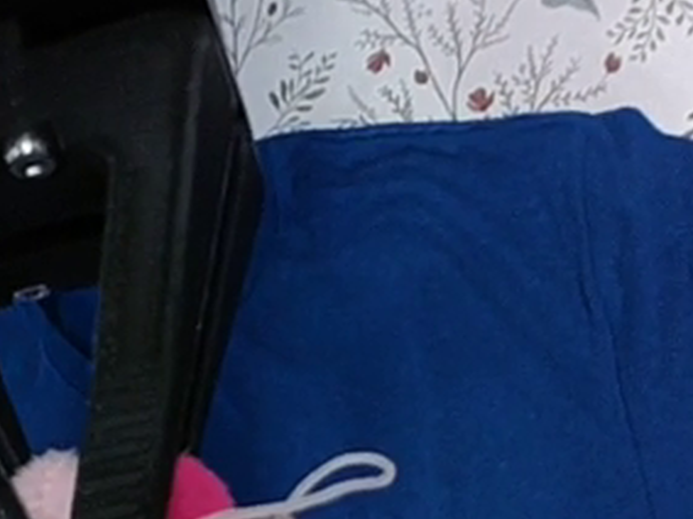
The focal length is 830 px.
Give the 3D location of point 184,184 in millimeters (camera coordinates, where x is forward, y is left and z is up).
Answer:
(94, 18, 9)

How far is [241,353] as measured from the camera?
1.134 feet

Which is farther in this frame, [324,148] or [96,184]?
[324,148]

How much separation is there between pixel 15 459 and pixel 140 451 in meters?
0.026

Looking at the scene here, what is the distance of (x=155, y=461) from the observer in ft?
0.303

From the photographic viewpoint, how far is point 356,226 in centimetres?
33.9

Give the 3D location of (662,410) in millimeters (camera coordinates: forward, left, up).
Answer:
(259, -105, -46)

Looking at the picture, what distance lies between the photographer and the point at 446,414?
0.295 metres

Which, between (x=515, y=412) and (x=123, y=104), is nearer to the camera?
(x=123, y=104)

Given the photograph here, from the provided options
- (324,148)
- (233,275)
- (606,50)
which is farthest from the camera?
(324,148)

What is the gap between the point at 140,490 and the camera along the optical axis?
0.091m

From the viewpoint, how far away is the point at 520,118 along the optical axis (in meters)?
0.320

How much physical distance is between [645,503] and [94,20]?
225 millimetres

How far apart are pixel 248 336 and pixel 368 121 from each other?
108 mm

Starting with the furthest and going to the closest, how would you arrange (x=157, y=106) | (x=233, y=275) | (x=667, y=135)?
(x=667, y=135) → (x=233, y=275) → (x=157, y=106)

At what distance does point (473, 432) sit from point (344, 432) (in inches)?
2.07

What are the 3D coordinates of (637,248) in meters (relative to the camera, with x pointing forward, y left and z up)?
(0.279, -0.101, 0.006)

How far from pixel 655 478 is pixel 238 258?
0.184 metres

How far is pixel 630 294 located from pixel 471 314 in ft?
0.194

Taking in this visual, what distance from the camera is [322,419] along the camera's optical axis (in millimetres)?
319

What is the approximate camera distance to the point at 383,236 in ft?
1.088

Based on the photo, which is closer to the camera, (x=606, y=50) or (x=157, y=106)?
(x=157, y=106)

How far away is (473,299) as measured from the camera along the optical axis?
0.999 feet
